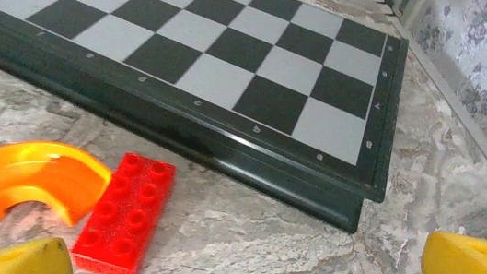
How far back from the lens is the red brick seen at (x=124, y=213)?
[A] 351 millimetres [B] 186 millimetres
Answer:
[B]
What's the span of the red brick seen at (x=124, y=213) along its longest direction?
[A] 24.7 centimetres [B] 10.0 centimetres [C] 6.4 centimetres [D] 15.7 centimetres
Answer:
[C]
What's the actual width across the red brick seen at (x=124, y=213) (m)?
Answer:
0.032 metres
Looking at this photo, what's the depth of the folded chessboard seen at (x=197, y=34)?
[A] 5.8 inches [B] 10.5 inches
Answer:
[B]
